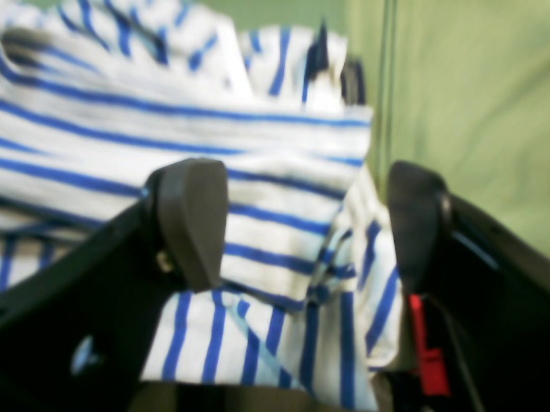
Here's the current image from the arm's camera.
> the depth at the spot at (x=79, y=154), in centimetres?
17.2 cm.
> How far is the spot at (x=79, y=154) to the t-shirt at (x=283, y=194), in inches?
4.2 in.
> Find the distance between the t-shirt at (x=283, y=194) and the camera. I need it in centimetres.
15.9 cm.
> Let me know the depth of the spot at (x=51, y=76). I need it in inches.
7.1 in.
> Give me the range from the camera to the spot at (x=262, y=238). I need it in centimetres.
15.8 cm.
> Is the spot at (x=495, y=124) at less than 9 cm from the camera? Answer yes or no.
No.
